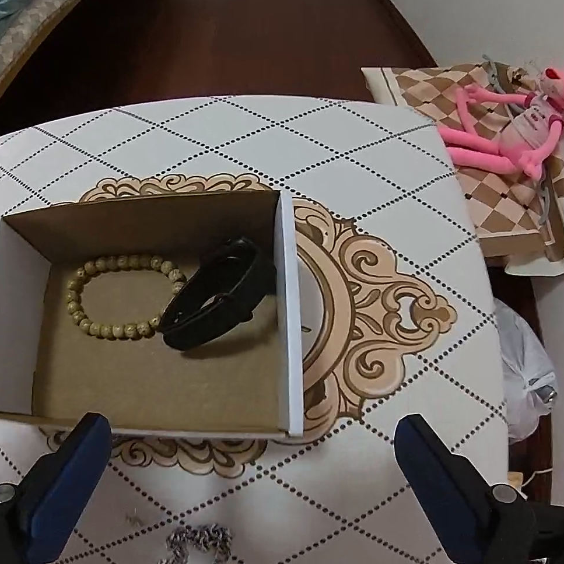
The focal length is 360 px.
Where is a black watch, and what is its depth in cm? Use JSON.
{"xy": [227, 295], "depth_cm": 18.3}
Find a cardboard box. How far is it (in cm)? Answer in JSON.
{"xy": [32, 366], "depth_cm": 21.7}
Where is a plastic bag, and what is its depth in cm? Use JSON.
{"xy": [532, 389], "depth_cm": 45.9}
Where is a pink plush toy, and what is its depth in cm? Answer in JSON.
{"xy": [528, 139], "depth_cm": 44.1}
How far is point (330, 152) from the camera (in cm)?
27.2
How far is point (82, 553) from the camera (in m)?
0.184
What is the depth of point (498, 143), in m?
0.532
